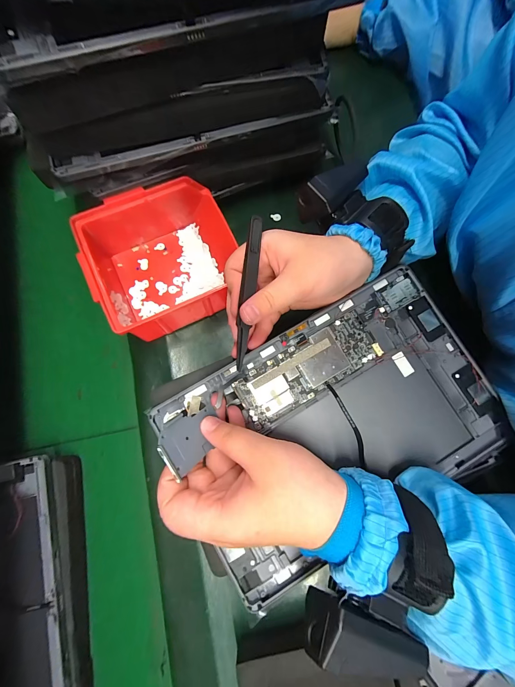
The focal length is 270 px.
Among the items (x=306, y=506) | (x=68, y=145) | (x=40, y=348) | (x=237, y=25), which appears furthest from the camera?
(x=40, y=348)

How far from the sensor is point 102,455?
11.33 inches

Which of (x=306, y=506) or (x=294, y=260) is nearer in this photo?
(x=306, y=506)

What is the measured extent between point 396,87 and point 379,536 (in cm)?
50.8

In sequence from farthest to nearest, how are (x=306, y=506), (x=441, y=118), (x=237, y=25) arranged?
1. (x=441, y=118)
2. (x=237, y=25)
3. (x=306, y=506)

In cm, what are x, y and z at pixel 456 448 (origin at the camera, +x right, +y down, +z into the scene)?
(16.3, 8.7, 22.5)

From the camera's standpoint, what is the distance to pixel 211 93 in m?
0.221

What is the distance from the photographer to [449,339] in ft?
0.779

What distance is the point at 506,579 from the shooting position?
0.490 feet

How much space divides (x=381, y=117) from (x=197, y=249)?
1.148ft

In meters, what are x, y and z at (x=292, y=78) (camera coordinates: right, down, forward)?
(0.028, -0.216, 0.222)

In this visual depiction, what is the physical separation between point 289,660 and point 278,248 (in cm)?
31.9

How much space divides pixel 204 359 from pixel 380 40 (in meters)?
0.432

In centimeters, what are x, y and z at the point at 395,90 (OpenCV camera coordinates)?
(18.5, -34.0, 36.7)

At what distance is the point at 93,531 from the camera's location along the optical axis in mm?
286

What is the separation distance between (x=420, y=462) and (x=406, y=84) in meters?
0.457

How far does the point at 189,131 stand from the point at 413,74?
31.3cm

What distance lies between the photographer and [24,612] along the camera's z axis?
9.43 inches

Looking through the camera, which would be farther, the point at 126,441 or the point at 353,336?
the point at 126,441

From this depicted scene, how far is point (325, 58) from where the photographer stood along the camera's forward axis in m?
0.226

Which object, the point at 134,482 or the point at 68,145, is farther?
the point at 134,482

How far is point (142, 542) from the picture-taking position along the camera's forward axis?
0.282m

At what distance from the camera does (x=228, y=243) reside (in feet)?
0.932
